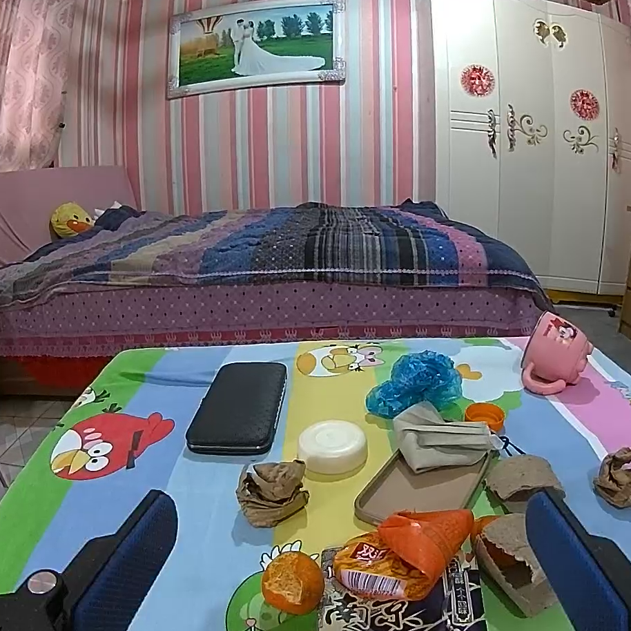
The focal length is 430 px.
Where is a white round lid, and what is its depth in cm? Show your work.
Position in the image: (331, 447)
Endpoints: (297, 447), (366, 447)
Size in the image = 366 - 297 = 69 px
Physical size ≈ 5.7 cm
Depth = focal length · physical size / size in the image = 430 · 5.7 / 69 = 35.5 cm
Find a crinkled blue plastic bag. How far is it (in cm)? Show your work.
Position in the image: (426, 375)
Endpoints: (370, 391), (459, 375)
Size in the image = √((459 - 370)² + (391 - 375)²) = 90 px
Physical size ≈ 8.9 cm
Depth = focal length · physical size / size in the image = 430 · 8.9 / 90 = 42.5 cm
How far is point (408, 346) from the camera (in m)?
0.551
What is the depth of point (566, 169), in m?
2.229
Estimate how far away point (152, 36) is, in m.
2.262
